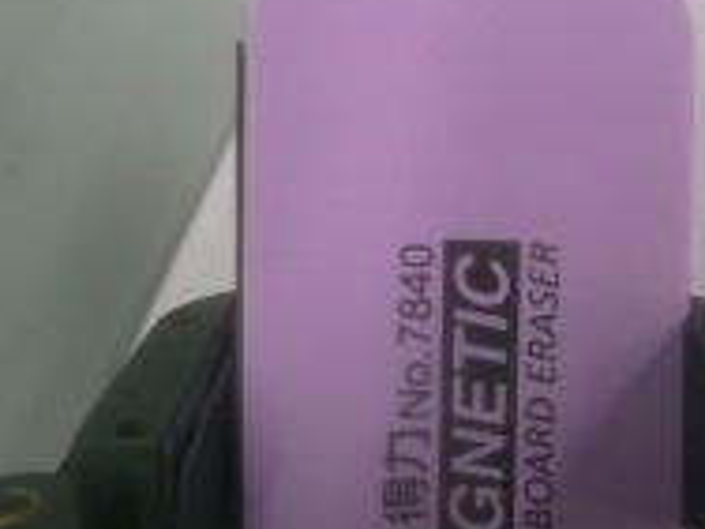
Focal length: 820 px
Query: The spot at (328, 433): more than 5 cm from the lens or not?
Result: Yes.
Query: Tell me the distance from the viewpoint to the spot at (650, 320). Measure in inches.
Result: 3.2 in.
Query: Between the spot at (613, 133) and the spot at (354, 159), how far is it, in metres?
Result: 0.026 m.
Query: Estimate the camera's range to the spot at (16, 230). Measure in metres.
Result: 0.134 m.
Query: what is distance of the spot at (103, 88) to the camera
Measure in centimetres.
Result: 14.4 cm.
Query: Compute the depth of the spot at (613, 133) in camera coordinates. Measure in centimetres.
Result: 8.1 cm.
